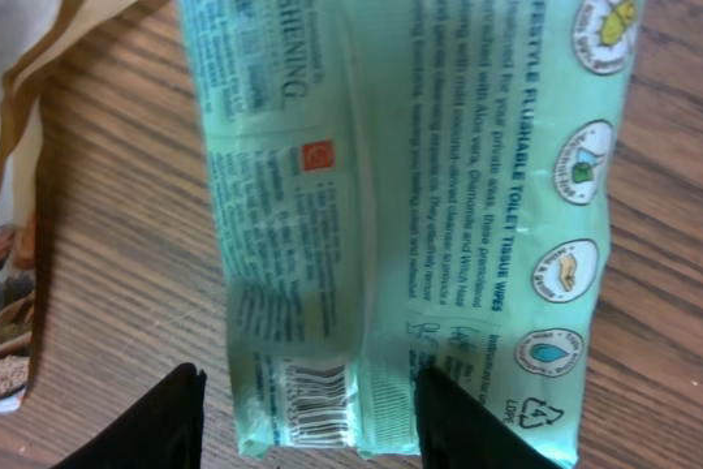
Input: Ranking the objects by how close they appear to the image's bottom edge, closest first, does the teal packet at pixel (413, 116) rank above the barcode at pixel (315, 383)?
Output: no
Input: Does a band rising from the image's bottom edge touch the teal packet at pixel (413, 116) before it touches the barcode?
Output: no
